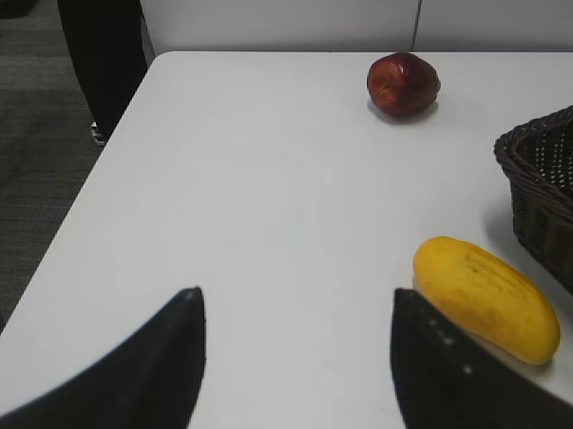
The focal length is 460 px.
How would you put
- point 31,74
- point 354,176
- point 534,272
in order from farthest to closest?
point 31,74 > point 354,176 > point 534,272

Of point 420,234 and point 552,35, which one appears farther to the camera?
point 552,35

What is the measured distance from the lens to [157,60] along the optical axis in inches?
26.98

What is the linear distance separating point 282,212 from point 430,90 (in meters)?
0.231

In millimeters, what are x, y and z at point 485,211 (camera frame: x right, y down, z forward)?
(196, -3, 462)

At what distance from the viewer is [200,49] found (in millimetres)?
704

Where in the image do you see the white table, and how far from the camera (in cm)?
(269, 194), 49.2 cm

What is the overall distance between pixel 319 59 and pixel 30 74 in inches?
70.19

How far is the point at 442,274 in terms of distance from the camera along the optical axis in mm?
367

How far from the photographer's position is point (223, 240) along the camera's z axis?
0.453 meters

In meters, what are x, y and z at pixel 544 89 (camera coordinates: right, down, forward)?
(0.327, -0.159, 0.591)

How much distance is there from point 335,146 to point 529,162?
0.205 meters

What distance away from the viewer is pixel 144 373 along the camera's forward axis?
0.080 metres

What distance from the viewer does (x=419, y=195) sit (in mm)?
480

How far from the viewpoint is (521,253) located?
42.5 centimetres

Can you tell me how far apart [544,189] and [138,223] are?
366mm

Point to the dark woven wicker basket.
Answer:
[554,187]

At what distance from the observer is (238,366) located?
37.0cm

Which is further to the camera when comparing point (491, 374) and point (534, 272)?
point (534, 272)
